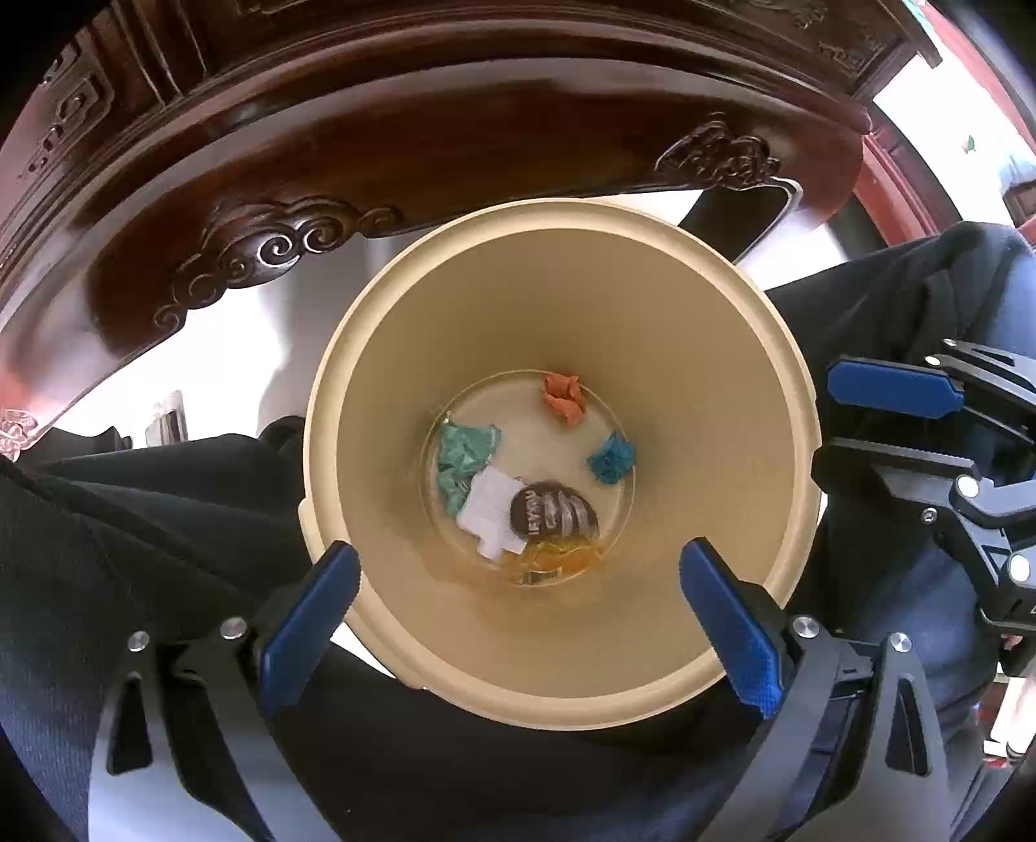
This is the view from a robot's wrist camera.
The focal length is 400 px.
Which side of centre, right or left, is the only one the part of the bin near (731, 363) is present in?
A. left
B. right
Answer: B
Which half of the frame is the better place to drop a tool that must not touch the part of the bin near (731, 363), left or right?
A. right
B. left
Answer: B
